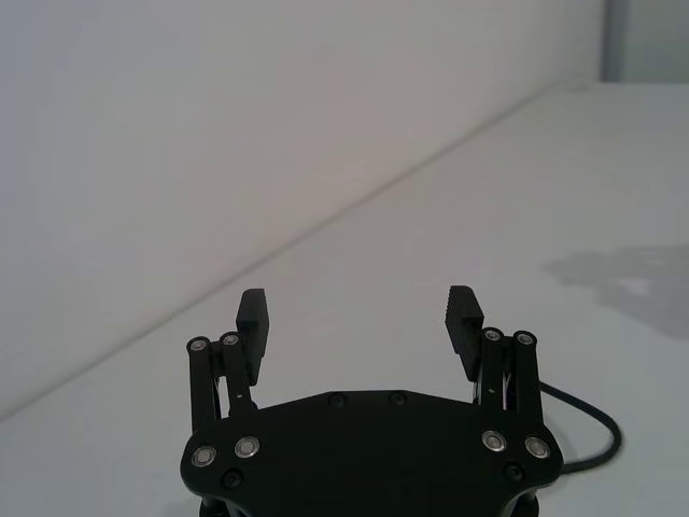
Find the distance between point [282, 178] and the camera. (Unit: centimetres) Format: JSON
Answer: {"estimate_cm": 48.2}
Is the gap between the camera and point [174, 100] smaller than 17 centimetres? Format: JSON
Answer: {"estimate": false}
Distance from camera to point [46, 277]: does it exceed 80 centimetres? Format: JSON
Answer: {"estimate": false}
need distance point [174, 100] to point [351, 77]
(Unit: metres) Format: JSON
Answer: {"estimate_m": 0.215}
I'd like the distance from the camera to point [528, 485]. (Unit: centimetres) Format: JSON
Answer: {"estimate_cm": 9.0}
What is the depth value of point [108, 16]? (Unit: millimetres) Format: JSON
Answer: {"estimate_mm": 326}
